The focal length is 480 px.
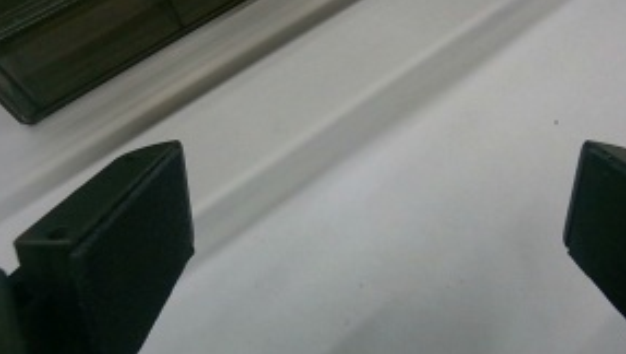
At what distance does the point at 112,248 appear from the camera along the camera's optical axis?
2.94 inches

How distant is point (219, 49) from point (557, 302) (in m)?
0.174

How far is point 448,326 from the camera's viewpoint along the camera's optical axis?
119 millimetres

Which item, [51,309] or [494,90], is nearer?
[51,309]

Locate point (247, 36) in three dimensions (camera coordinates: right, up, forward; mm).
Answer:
(-30, 65, 223)

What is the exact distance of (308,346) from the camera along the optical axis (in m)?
0.126

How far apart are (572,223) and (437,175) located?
2.22 inches

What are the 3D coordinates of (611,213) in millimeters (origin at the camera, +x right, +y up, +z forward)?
(55, -7, 83)

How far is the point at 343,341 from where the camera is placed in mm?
124

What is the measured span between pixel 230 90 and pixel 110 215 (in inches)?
5.20

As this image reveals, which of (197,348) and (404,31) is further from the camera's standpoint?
(404,31)

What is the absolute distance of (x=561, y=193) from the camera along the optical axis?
0.135 metres

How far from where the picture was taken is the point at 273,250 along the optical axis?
0.147 m

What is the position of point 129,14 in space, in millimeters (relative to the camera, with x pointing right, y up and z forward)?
(-79, 70, 212)

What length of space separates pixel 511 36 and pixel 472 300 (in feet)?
0.369

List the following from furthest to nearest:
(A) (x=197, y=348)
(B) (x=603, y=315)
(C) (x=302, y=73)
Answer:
(C) (x=302, y=73) → (A) (x=197, y=348) → (B) (x=603, y=315)

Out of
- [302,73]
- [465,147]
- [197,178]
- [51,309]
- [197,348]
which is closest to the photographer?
[51,309]

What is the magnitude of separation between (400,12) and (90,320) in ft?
0.594

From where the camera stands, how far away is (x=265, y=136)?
7.04 inches

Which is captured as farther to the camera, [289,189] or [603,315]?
[289,189]

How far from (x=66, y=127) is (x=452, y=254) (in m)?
0.170

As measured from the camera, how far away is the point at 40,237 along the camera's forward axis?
0.068m

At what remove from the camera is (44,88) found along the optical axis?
21.0 cm
